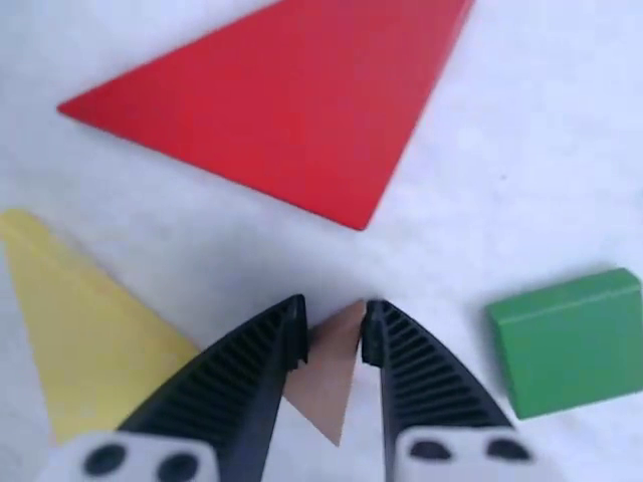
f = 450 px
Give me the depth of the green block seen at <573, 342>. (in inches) 4.2 inches
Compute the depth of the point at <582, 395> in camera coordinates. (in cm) 11.5 centimeters
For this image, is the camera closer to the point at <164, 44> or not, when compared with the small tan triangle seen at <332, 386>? yes
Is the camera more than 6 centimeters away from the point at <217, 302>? yes
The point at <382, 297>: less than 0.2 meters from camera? yes
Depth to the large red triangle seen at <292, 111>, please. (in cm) 8.5 centimeters
